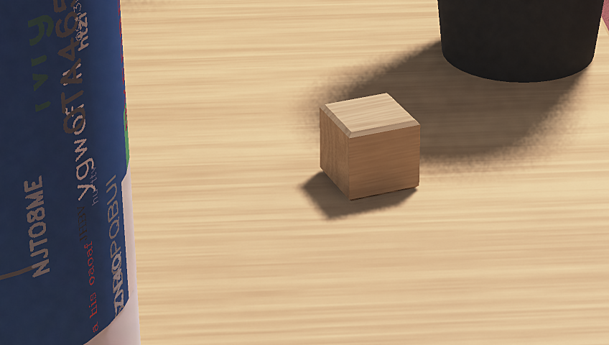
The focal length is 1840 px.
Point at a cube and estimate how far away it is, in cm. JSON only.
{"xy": [369, 146], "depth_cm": 51.8}
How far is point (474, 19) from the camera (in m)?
0.588
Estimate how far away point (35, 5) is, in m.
0.347
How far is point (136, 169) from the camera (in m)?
0.544
